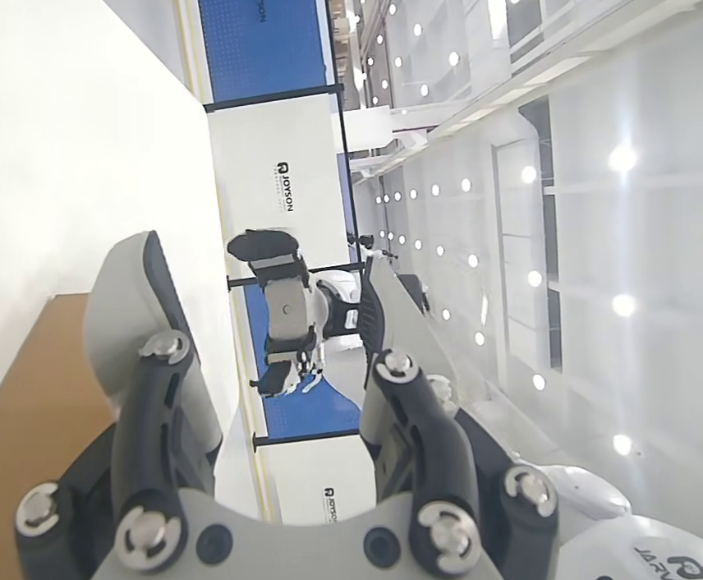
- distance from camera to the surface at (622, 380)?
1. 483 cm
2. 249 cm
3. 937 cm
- 1.
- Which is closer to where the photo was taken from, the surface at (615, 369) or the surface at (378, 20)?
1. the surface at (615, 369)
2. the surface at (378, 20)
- 1.
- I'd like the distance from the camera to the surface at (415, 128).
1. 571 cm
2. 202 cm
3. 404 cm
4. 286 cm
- 1.
